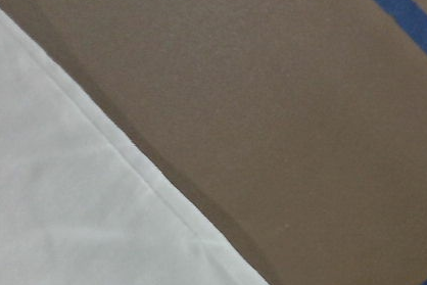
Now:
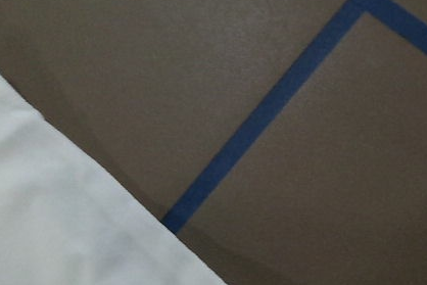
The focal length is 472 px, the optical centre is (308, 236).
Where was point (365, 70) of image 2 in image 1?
out of view
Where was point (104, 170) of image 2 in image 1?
out of view
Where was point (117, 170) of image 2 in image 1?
out of view
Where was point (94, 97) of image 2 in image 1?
out of view
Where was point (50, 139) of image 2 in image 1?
out of view
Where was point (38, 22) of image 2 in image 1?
out of view
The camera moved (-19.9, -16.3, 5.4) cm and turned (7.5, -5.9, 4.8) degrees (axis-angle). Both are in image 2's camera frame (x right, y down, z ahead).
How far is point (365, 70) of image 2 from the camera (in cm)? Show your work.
In image 1: out of view, so can't triangulate
Estimated depth ≈ 20.2 cm
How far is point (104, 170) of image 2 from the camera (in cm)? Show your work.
In image 1: out of view, so can't triangulate
Estimated depth ≈ 22.1 cm
